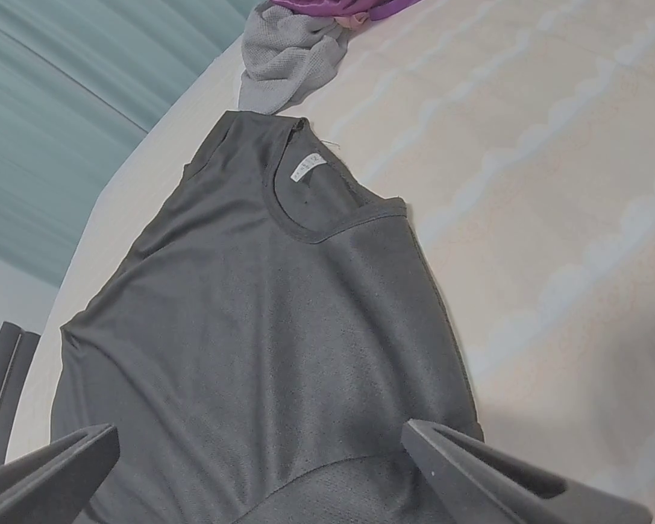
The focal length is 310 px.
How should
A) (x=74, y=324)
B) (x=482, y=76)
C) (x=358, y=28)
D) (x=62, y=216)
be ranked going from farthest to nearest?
(x=62, y=216) → (x=74, y=324) → (x=358, y=28) → (x=482, y=76)

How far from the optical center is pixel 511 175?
171 millimetres

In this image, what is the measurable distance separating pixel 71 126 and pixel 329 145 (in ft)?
5.87

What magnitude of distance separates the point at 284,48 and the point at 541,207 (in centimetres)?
34.6

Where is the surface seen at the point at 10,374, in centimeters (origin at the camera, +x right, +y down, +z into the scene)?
(-203.3, 75.1, 129.4)

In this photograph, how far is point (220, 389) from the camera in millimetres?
205

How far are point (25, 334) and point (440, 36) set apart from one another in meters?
2.68

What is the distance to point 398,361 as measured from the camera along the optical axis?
0.15 meters

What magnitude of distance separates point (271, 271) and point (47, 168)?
2.04m

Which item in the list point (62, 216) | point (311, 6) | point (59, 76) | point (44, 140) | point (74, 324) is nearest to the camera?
point (311, 6)

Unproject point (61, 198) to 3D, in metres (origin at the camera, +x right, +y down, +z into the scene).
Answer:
(-1.676, -0.439, 1.517)

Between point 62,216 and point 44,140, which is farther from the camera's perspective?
point 62,216

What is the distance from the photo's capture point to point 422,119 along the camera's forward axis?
0.23 meters

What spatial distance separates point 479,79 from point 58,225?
242.2cm

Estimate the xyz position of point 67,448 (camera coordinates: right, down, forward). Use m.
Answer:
(-0.065, 0.050, 0.055)

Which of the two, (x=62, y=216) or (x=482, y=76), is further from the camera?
(x=62, y=216)

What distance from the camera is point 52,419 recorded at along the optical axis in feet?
1.17

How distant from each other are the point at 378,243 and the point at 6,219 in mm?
2570

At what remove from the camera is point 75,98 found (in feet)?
3.82

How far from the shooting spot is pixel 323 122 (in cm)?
31.1

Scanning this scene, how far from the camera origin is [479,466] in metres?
0.06

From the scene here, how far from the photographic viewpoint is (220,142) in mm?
393

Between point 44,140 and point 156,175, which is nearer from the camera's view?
point 156,175
